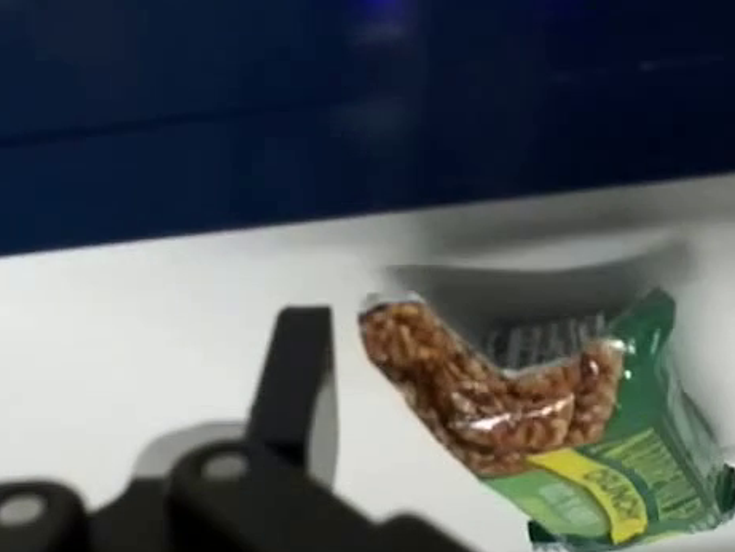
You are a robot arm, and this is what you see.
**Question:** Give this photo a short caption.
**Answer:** Packaged snack beside a black robot gripper

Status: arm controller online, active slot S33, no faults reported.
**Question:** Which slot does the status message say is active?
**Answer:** The active slot is S33.

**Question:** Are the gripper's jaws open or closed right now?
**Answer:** The gripper looks open, with nothing held in it.

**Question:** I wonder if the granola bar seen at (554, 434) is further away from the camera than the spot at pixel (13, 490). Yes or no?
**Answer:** Yes

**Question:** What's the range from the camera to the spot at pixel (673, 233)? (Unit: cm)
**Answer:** 18.5

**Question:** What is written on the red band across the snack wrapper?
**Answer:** The band is yellow, not red.

